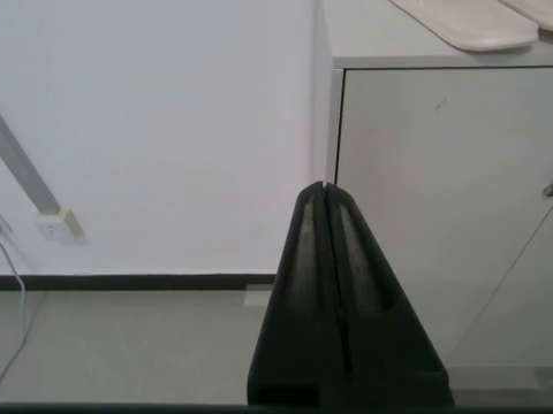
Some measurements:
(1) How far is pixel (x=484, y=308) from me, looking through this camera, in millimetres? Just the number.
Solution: 515
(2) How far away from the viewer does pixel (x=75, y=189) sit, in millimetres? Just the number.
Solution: 705
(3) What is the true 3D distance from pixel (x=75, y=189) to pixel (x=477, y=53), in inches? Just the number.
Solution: 26.9
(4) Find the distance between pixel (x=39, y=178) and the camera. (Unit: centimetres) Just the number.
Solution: 68.8
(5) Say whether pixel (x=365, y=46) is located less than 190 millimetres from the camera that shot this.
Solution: No
